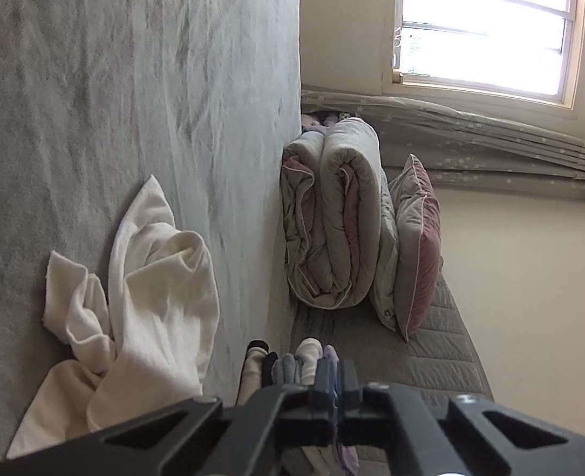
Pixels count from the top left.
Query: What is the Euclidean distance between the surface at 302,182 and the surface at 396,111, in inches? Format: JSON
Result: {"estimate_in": 59.5}
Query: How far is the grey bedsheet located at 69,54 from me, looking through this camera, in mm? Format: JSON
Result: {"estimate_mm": 185}
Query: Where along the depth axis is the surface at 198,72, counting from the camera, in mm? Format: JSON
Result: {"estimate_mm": 403}
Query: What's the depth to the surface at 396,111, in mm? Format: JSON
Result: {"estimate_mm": 2323}
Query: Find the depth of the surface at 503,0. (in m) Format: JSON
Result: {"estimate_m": 2.088}
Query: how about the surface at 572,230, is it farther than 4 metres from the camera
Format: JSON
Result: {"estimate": false}
